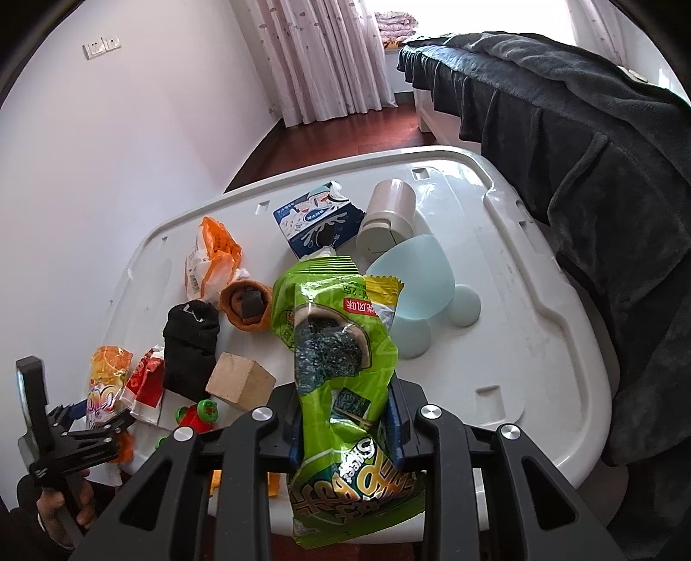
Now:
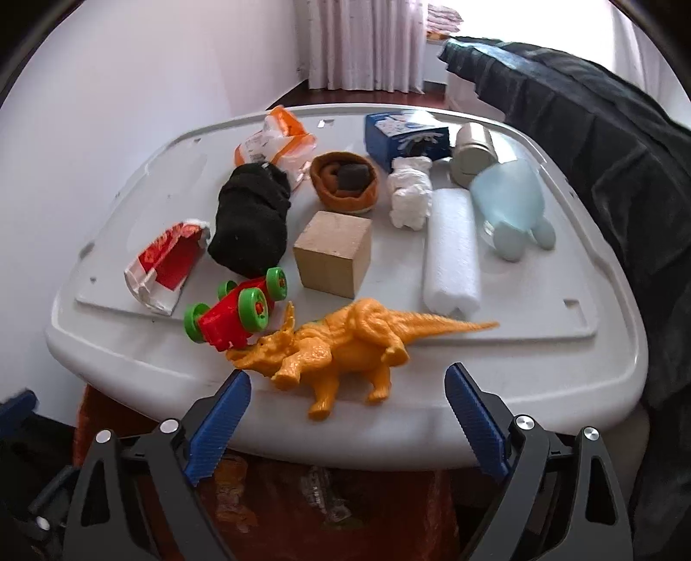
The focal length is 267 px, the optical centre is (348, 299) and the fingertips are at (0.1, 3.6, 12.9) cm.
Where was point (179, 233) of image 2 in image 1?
[147, 367]
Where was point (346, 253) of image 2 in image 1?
[234, 397]
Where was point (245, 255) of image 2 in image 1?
[184, 390]
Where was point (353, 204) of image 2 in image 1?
[256, 329]
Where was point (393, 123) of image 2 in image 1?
[295, 217]
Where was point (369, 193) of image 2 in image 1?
[266, 318]
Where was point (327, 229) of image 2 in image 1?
[224, 373]
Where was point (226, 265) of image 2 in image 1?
[179, 393]
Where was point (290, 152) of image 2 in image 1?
[211, 277]
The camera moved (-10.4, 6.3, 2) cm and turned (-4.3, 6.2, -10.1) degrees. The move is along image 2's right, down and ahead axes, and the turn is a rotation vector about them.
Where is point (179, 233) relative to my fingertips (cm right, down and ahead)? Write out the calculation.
In image 1: (147, 367)
Lens distortion: too large to triangulate
Depth ≈ 16.2 cm
Right of the camera ≈ -12.4 cm
Down from the camera ≈ -4.8 cm
From the fingertips = (right, down, depth) - fingertips = (-12.4, -4.8, 16.2) - (0.1, 3.6, 12.9) = (-12.5, -8.4, 3.3) cm
If I closed now, would that point be between the fingertips? no
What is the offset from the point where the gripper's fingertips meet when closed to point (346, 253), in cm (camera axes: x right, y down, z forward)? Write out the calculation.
In image 1: (234, 397)
Lens distortion: too large to triangulate
Depth ≈ 13.5 cm
Right of the camera = (x - centre x) × depth / focal length = (346 - 348) × 13.5 / 267 = -0.1 cm
Down from the camera = (y - centre y) × depth / focal length = (253 - 299) × 13.5 / 267 = -2.3 cm
From the fingertips = (right, down, depth) - fingertips = (-0.1, -2.3, 13.5) - (0.1, 3.6, 12.9) = (-0.2, -5.9, 0.6) cm
If I closed now, would that point be between the fingertips? no
